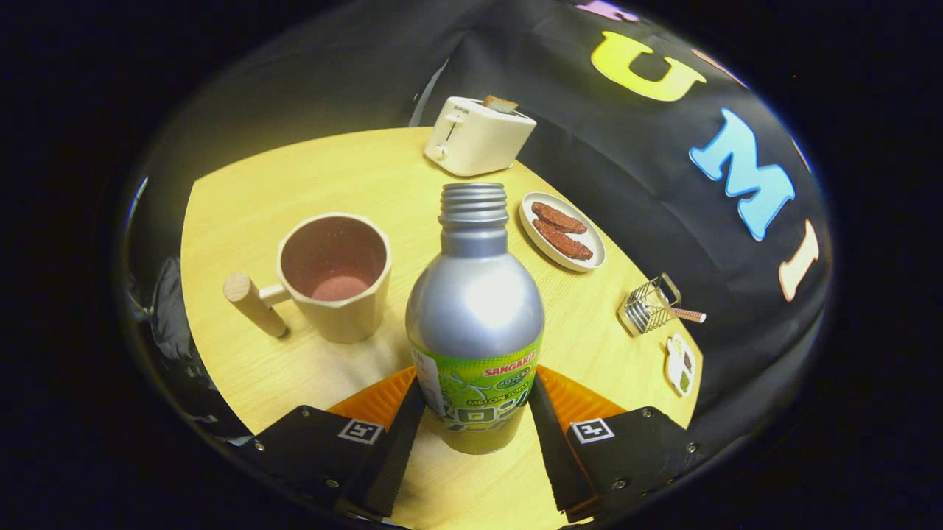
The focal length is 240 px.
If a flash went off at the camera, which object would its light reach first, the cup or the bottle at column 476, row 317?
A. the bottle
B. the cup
A

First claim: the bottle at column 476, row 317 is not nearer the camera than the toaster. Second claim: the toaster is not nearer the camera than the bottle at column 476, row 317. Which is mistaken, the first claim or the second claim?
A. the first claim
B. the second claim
A

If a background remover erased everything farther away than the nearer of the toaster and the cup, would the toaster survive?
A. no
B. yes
A

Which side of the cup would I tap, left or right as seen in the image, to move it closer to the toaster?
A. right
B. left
B

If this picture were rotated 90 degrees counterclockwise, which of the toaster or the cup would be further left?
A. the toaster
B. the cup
A

